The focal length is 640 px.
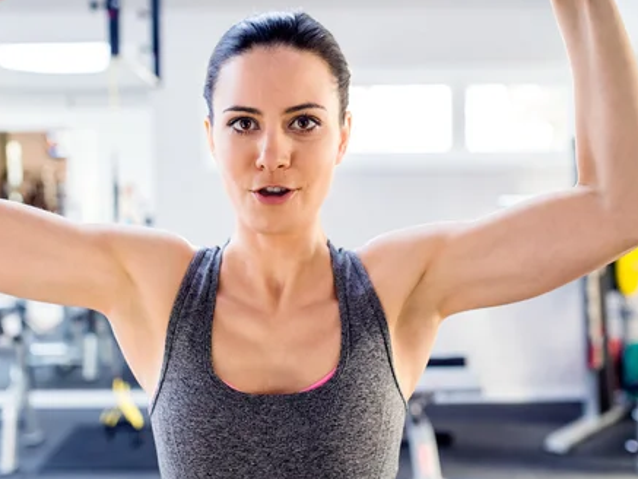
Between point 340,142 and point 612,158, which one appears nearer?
point 612,158

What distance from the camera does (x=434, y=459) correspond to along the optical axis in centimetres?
325

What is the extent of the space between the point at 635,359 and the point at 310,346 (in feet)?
13.0

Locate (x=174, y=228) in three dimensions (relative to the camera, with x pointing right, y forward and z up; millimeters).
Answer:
(-995, 4318, 76)

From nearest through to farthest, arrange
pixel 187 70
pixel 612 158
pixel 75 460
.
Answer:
pixel 612 158 < pixel 75 460 < pixel 187 70

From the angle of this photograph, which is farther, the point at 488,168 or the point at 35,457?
the point at 488,168

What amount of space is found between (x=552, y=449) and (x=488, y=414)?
66 cm

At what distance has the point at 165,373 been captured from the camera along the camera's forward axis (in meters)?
0.79

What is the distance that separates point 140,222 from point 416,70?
224 centimetres

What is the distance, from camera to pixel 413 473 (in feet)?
11.3

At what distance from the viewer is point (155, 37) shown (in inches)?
121

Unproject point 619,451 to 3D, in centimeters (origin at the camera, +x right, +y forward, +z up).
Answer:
(172, 378, -122)

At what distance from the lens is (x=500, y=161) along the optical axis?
173 inches

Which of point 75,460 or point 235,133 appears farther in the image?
point 75,460

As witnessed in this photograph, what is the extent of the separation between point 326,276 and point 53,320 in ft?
13.3

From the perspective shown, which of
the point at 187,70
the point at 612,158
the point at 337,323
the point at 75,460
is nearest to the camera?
the point at 612,158

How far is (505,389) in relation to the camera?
4.59 metres

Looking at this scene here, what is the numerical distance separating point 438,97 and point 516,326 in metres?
1.67

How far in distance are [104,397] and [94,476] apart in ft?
3.86

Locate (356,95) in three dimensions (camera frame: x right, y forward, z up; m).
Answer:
(0.25, 4.31, 0.97)

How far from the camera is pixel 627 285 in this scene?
3917 millimetres

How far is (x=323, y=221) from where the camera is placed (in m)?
4.37

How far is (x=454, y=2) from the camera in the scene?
4228 millimetres
